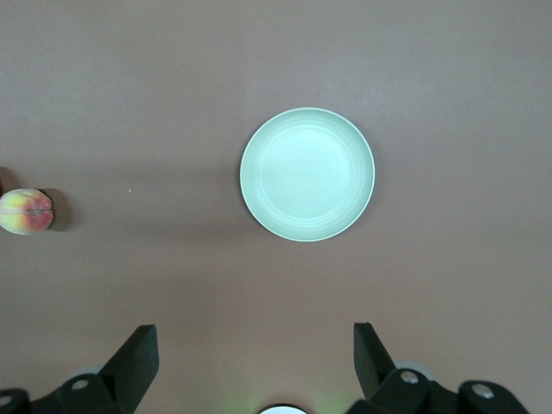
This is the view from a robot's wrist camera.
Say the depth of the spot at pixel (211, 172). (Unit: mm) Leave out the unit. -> 579
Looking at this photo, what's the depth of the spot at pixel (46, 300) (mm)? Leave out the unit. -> 650
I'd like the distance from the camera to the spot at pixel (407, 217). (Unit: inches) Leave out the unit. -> 23.0
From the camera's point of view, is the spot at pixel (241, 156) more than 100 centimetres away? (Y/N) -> N.
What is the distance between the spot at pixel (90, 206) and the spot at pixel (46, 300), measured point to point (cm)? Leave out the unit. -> 22.2
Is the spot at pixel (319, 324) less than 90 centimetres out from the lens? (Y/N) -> Y.
